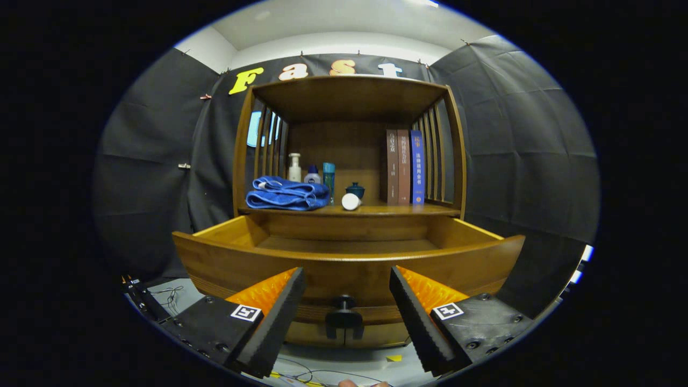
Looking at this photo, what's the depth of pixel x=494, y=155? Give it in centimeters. 65.6 centimeters
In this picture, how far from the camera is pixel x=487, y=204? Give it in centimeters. 72.0 centimeters
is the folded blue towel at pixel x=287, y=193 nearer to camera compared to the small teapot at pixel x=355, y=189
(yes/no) yes
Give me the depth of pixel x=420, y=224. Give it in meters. 0.464 meters
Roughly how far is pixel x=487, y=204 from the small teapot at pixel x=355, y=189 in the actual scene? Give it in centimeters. 72.8 centimeters
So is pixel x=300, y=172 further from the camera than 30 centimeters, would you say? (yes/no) yes
